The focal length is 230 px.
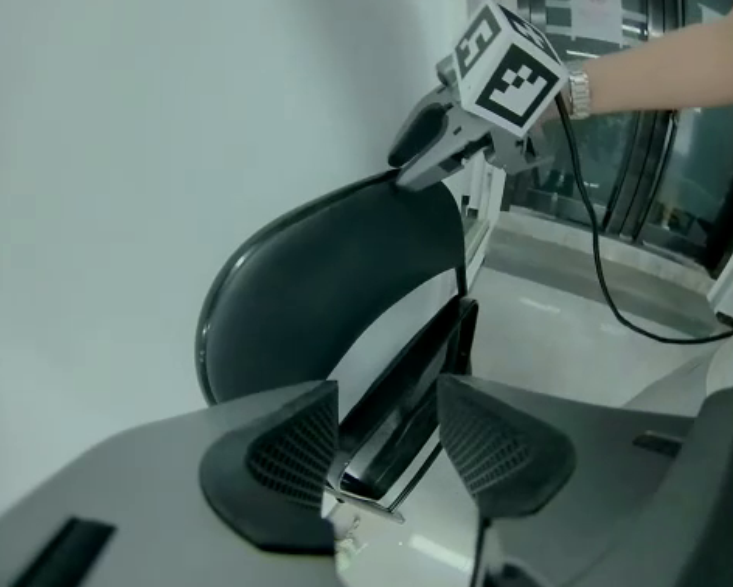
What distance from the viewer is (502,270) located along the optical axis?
1458 mm

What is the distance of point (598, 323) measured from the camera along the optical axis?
3.339 ft

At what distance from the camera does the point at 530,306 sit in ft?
3.99

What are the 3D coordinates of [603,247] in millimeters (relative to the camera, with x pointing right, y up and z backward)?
(1651, 272, -1160)

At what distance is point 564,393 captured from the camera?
33.13 inches

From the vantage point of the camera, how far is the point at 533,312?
117.9cm

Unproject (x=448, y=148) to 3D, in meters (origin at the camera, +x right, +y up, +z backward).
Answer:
(0.073, 0.131, -0.180)

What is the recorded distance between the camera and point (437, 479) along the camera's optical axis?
0.74 metres

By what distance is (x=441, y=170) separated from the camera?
8.00 inches

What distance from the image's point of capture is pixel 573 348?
38.25 inches

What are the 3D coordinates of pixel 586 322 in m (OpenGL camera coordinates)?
(1.275, -0.209, -1.053)

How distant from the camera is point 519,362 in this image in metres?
1.00
